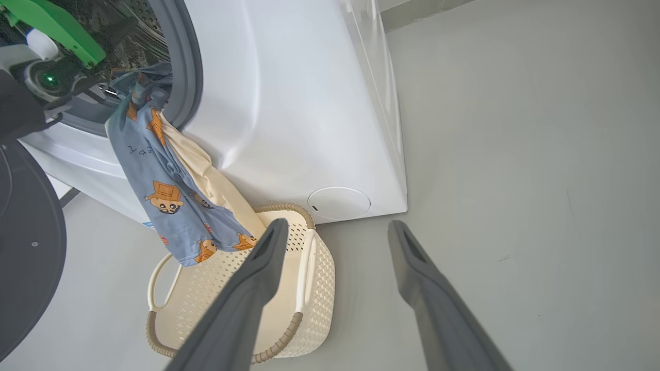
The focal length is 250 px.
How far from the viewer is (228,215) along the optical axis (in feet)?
1.246

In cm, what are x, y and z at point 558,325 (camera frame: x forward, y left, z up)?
(28.1, -26.6, -16.2)

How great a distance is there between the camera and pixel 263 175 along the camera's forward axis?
0.377 metres

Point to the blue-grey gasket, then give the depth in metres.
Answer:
(190, 66), 0.260 metres

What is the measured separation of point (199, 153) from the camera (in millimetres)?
355

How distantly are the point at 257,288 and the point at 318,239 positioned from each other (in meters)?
0.275

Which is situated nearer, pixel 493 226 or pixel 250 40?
pixel 250 40

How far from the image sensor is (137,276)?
658 mm

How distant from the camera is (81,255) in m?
0.854

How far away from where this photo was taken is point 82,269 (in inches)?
31.64

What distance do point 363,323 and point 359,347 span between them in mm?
31

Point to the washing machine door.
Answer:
(26, 248)

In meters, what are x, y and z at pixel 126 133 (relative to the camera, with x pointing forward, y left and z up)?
(0.326, 0.265, 0.069)

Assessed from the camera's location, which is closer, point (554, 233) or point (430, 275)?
point (430, 275)

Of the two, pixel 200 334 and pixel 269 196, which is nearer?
pixel 200 334

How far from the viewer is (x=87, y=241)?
0.896m

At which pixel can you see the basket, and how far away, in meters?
(319, 267), 0.342 meters

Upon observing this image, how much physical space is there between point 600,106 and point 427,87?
31.8 cm

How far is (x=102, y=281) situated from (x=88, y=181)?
46.1 centimetres

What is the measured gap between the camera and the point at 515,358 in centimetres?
28.2
